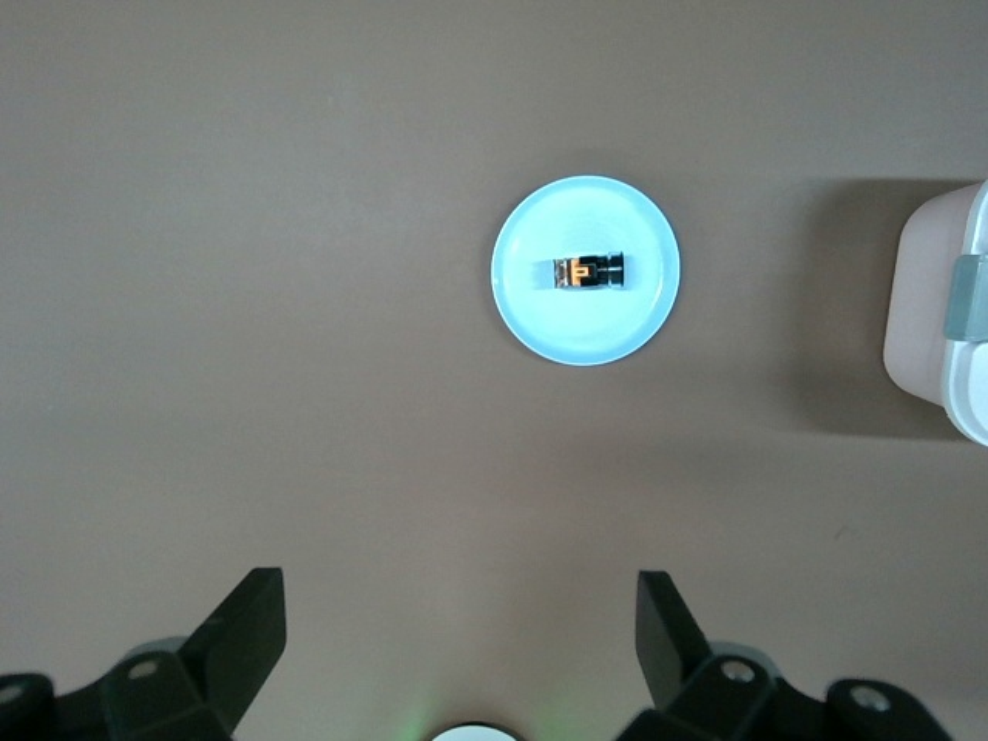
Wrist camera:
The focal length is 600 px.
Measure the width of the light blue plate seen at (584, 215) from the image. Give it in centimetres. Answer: Approx. 18.5 centimetres.
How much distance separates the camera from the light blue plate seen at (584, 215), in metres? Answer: Approx. 0.593 metres.
